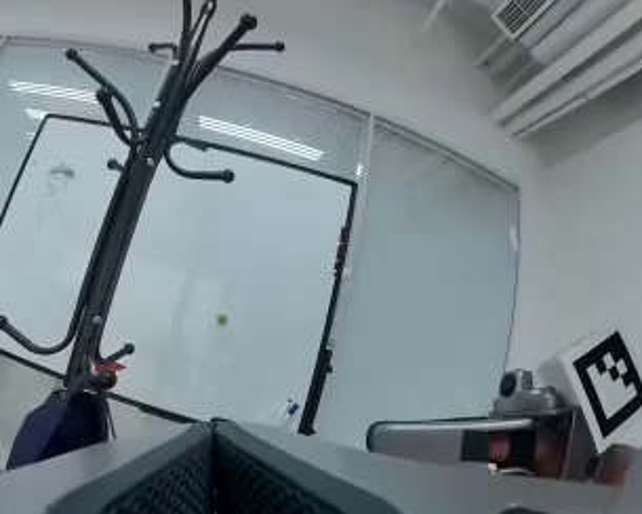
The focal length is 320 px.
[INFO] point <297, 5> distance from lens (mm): 1781
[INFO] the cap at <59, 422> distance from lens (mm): 235
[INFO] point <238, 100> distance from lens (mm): 1506
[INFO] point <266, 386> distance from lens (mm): 905
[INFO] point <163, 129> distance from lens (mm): 421
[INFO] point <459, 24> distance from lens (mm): 2333
